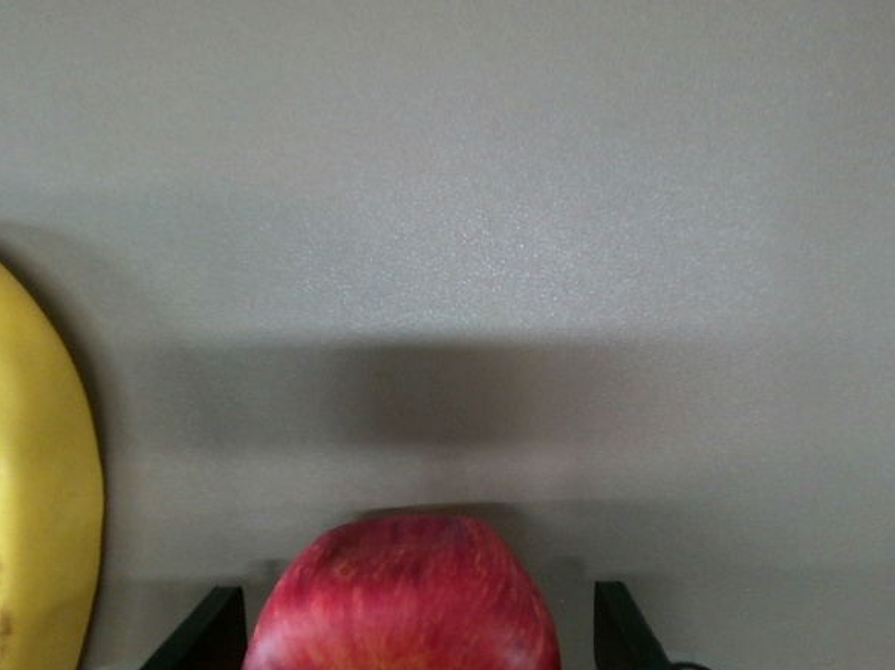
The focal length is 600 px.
How far would my fingertips travel in a straight line to get to the banana in meters? Return JSON.
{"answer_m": 0.102}
